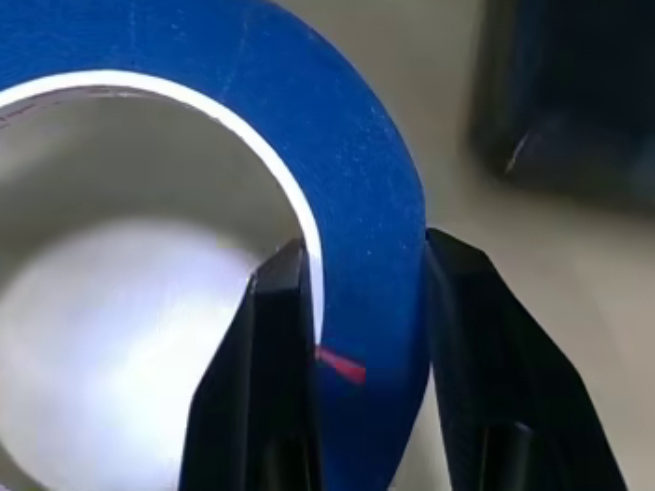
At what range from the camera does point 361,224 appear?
0.130m

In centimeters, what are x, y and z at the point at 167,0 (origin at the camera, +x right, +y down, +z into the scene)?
(-2.9, -4.4, 13.0)

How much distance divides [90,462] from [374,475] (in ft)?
0.283

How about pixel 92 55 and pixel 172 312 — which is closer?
pixel 92 55

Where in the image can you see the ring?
(111, 15)

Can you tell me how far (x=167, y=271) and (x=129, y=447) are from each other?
0.147 ft

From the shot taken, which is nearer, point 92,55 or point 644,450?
point 92,55

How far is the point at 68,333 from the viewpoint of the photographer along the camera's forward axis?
0.189 m

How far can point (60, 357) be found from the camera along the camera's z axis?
0.614ft

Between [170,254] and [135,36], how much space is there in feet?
0.256

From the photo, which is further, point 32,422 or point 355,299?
point 32,422

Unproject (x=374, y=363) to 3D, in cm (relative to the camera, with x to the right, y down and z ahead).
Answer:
(0.8, 2.0, 12.7)

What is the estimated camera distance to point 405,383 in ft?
0.420

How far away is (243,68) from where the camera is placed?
13.0cm

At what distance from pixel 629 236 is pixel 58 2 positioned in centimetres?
16.9

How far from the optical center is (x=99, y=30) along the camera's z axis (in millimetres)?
128

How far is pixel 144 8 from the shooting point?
0.130 meters

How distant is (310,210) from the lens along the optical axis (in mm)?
129
